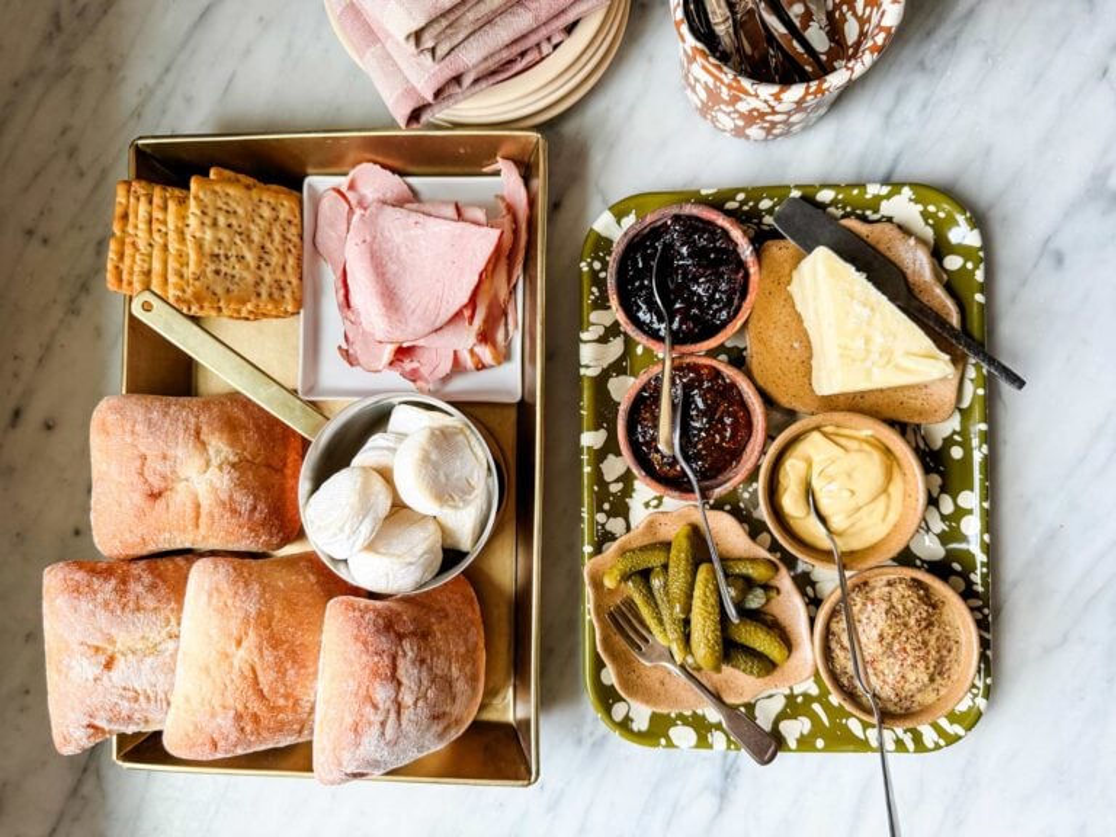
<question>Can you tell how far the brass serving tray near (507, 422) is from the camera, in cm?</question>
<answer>83.6cm</answer>
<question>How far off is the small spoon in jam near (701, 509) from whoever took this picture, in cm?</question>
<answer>77.8cm</answer>
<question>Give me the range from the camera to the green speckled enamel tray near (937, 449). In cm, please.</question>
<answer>80.9cm</answer>
